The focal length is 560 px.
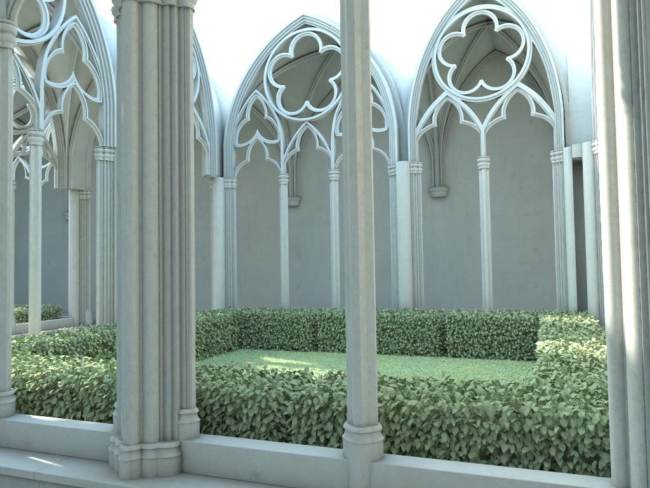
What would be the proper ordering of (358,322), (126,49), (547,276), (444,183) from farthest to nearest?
1. (444,183)
2. (547,276)
3. (126,49)
4. (358,322)

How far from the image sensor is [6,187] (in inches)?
195

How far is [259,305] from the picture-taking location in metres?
18.2

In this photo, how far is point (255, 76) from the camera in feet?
45.1

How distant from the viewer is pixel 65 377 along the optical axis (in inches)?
205

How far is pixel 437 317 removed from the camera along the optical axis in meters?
10.9

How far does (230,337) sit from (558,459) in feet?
30.2

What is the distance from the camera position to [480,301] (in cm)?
1565

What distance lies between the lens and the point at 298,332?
39.6 ft

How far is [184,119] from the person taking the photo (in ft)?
14.0

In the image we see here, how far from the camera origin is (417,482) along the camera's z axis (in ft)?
11.4

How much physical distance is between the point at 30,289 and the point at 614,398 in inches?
326

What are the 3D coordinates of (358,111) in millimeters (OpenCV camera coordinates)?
(220, -872, 3709)

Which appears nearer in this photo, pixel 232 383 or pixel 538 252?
pixel 232 383

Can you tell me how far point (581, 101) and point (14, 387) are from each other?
10750 mm

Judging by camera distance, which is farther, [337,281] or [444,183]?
[444,183]

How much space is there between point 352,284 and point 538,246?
41.8ft

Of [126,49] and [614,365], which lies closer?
[614,365]

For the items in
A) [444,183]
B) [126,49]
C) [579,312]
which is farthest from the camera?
[444,183]

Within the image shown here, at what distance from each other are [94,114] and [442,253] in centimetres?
1042

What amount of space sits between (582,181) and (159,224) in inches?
371

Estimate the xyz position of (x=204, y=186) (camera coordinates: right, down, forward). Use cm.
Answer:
(-408, -195, 1908)

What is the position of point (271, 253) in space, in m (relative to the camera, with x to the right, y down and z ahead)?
(-1.72, 0.30, 18.07)
